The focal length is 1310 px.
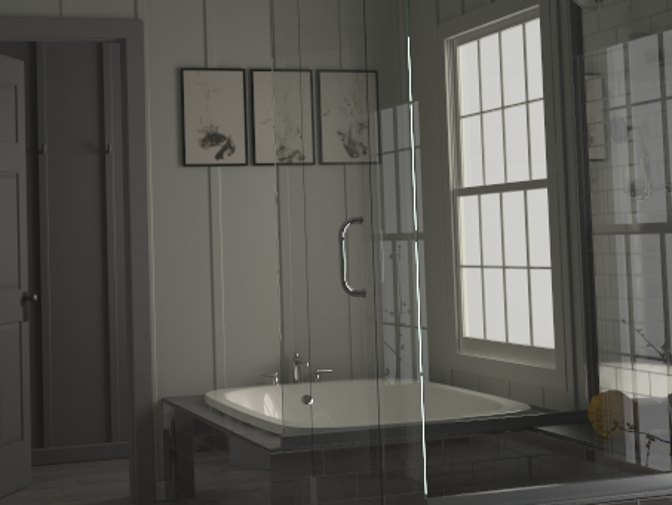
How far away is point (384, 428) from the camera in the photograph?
3.61m

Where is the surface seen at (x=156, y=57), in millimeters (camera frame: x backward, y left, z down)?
(-6040, 833, -906)

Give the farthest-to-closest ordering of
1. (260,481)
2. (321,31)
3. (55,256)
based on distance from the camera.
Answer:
(55,256) → (260,481) → (321,31)

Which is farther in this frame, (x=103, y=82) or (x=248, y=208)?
(x=103, y=82)

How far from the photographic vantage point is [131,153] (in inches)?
235

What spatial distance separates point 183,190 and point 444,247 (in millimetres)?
2895

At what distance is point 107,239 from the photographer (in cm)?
726

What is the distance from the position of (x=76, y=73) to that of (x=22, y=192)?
0.98 meters

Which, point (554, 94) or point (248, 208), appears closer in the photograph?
point (554, 94)

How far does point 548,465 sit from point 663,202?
0.78m

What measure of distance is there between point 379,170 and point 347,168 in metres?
0.24

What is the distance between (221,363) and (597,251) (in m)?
2.93

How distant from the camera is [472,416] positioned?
11.2ft

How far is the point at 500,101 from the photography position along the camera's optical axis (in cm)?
343

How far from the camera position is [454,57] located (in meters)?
3.39

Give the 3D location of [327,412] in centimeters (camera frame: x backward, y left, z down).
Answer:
(-406, 3, 48)

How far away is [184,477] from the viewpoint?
567 cm

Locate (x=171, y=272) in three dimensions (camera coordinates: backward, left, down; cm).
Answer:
(-607, 76, 9)

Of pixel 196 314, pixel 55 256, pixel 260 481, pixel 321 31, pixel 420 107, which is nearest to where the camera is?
pixel 420 107

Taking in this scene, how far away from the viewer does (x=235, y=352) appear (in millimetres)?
6168

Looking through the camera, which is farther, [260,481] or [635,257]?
[260,481]

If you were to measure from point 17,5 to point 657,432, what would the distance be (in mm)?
3584

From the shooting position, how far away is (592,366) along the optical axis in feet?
11.6
